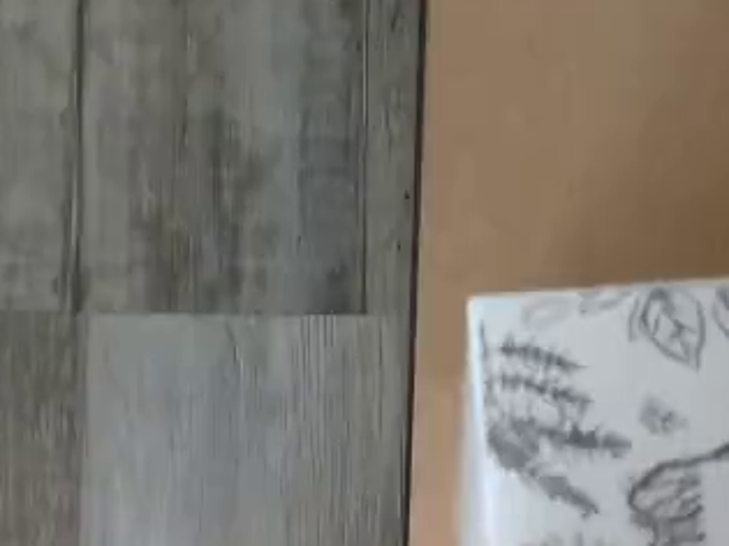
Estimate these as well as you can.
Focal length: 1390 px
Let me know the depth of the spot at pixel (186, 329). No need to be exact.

About 42 cm.

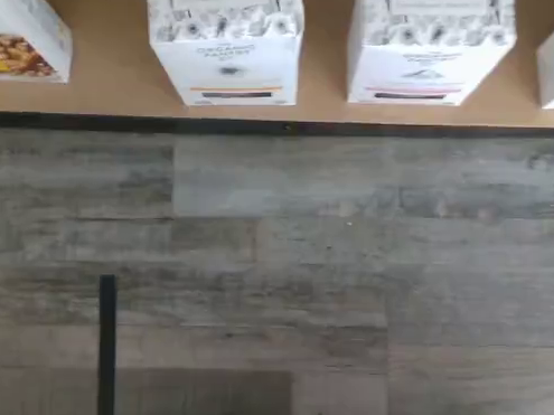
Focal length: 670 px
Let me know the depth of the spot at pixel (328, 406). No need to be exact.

About 74 cm.

